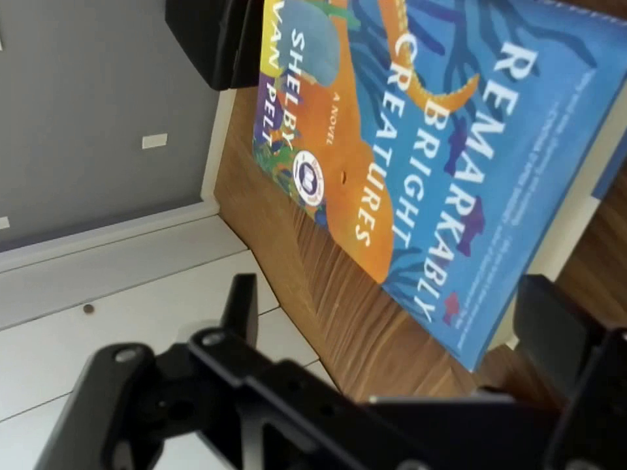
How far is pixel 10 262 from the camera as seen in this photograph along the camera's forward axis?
107.48 inches

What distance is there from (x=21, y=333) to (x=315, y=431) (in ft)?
9.469

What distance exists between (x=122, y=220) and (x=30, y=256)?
58.5cm

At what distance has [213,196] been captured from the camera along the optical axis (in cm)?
344.9

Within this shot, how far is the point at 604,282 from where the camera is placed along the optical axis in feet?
0.678

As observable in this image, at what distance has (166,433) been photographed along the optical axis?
11.5 cm

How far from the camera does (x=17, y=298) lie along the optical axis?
2610 mm

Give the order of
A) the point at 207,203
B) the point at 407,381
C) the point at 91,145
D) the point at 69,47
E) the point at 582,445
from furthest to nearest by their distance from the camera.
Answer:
the point at 207,203, the point at 91,145, the point at 69,47, the point at 407,381, the point at 582,445

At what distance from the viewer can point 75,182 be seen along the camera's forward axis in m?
2.657

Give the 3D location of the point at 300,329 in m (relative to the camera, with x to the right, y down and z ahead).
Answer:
(-0.081, 0.566, 2.842)

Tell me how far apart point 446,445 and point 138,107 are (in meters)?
2.649

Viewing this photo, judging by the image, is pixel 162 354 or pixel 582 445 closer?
pixel 582 445

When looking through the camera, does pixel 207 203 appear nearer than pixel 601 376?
No

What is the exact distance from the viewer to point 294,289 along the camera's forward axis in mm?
2763

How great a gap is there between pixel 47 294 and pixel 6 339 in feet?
1.085

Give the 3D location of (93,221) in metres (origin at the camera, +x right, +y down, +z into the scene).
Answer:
(-1.398, -0.085, 2.988)

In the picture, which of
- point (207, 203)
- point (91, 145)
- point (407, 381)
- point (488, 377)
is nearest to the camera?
point (488, 377)

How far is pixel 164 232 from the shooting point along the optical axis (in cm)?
321.3

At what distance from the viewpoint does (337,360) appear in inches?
17.17

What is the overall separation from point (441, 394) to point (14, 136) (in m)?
2.481

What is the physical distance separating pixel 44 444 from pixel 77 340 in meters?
0.545

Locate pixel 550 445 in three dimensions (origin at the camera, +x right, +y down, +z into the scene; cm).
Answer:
(3.7, 3.3, 7.6)

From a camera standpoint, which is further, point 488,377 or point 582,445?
point 488,377
